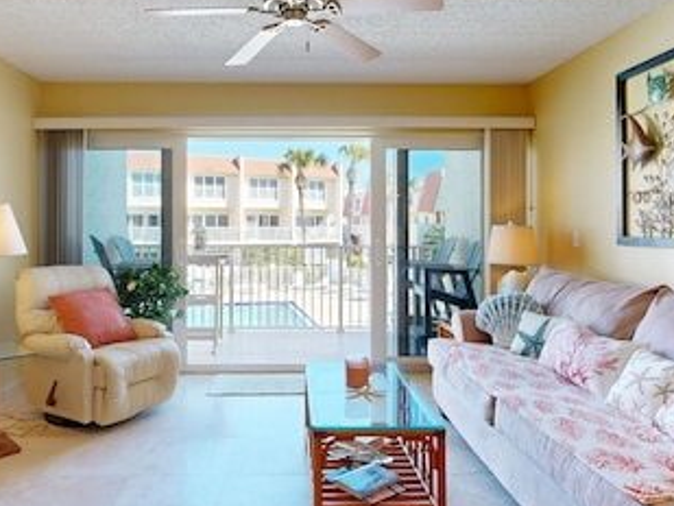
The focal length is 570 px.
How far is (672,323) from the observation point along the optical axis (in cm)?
251

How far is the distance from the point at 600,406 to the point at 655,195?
1336mm

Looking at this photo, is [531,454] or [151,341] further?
[151,341]

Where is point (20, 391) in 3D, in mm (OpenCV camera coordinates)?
(-2178, 942, 3798)

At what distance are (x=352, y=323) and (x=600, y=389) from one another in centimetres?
411

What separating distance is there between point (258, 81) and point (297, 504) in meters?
3.03

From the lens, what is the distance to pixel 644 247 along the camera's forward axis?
3226mm

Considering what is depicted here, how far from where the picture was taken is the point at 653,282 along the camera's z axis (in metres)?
3.19

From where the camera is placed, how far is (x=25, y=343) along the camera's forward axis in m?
3.22

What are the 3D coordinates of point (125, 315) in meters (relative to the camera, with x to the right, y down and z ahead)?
(-1.52, 0.44, 3.99)

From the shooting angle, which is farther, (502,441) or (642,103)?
(642,103)

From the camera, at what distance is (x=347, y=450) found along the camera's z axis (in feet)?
8.50

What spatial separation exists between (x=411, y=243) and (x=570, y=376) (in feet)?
7.11

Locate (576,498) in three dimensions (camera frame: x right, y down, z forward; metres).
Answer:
(0.72, 0.74, 1.85)

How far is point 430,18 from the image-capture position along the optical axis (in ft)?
10.0

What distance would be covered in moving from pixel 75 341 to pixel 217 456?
1.04 metres

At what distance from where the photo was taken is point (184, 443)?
10.1ft

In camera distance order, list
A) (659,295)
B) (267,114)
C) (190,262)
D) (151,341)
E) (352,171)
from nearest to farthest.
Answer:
(659,295) → (151,341) → (267,114) → (190,262) → (352,171)

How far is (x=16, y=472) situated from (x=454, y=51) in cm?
342

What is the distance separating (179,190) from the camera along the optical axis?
4370 millimetres

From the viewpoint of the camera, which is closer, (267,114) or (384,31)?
(384,31)

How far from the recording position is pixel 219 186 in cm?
1069

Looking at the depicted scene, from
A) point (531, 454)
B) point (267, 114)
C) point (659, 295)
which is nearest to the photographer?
point (531, 454)
